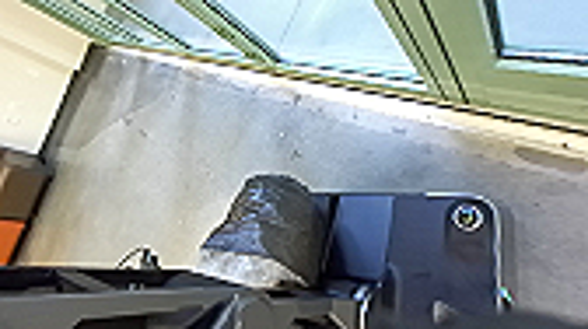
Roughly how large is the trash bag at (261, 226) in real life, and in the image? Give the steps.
Actual size: about 23.9 cm
Edge pixels: (225, 222), (322, 234)
Size in pixels = sqrt((322 - 225)^2 + (234 - 222)^2) = 98 px
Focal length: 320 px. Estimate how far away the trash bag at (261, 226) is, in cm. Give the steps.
Depth = focal length * actual size / size in pixels = 320 * 23.9 / 98 = 78.0 cm
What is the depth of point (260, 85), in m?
1.632
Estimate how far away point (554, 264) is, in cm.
77.5
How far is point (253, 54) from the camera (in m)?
1.475
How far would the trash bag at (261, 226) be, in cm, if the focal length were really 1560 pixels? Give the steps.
Depth = focal length * actual size / size in pixels = 1560 * 23.9 / 98 = 380.4 cm
